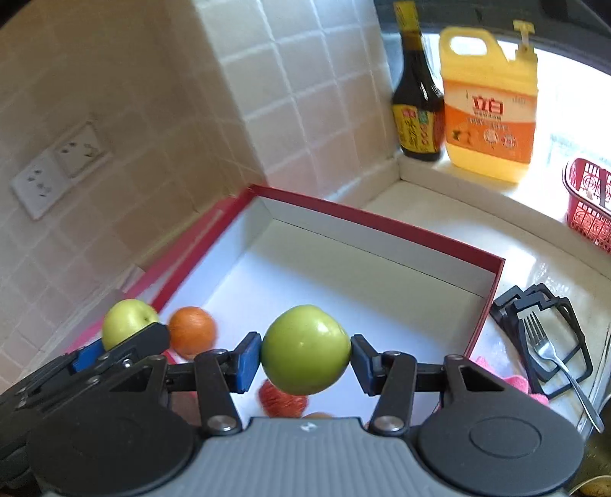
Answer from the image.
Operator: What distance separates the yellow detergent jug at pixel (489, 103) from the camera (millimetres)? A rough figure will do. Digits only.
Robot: 274
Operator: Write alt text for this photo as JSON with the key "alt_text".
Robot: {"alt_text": "A robotic gripper holds a round green fruit above a red-rimmed white box on a kitchen counter."}
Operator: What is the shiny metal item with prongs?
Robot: A fork
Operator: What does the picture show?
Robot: A black and grey gripper grasps a green fruit over an open box with more fruit nearby, on a counter with bottles by a window.
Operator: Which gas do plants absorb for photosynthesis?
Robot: Carbon dioxide
